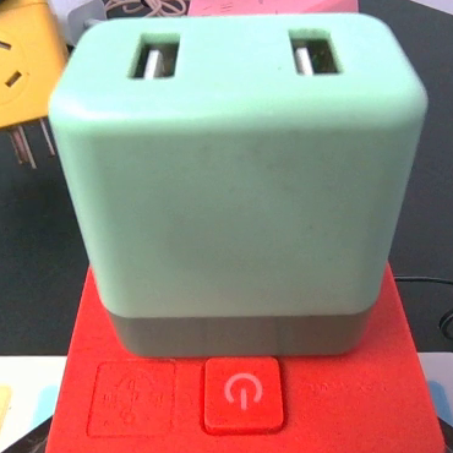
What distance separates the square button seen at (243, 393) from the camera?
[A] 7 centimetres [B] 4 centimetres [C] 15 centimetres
A
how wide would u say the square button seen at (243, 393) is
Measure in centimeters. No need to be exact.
1 centimetre
